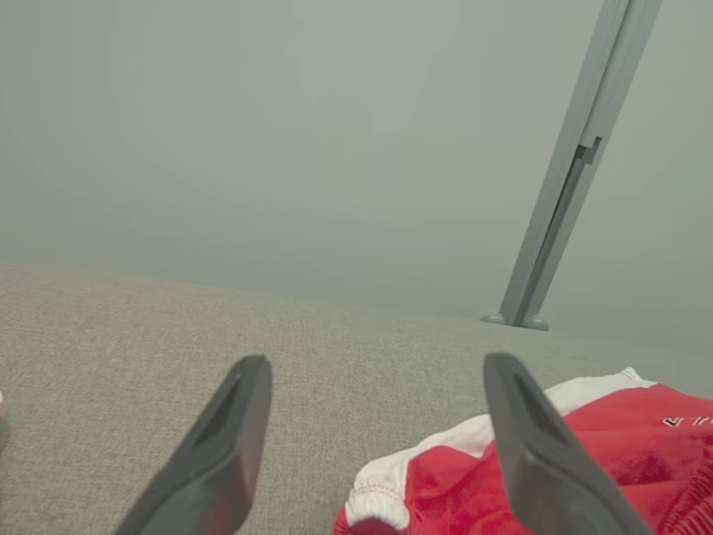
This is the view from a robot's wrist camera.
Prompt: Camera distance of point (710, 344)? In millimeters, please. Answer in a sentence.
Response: The distance from the camera to point (710, 344) is 804 millimeters.

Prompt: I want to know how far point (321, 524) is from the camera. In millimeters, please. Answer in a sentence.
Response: From the lens, point (321, 524) is about 217 millimeters away.

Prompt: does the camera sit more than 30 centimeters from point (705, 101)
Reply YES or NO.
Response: YES

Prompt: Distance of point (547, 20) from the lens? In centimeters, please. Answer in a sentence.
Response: Point (547, 20) sits 62.4 centimeters from the camera.

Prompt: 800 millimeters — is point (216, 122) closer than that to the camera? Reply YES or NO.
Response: YES

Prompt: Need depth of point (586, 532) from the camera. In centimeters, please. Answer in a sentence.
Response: In this image, the depth of point (586, 532) is roughly 6.3 centimeters.

